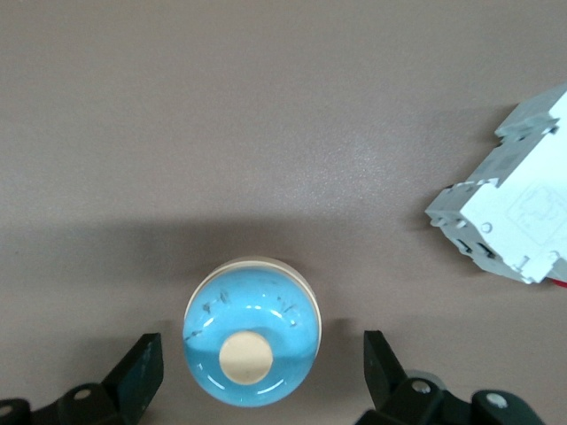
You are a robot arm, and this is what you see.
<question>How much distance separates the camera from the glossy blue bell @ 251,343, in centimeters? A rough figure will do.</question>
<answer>13 cm</answer>
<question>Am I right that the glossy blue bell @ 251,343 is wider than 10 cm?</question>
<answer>No</answer>
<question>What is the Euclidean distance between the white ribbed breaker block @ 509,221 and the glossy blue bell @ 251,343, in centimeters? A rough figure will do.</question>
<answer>11 cm</answer>
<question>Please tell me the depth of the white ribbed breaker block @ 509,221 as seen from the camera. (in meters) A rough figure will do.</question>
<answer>0.13 m</answer>
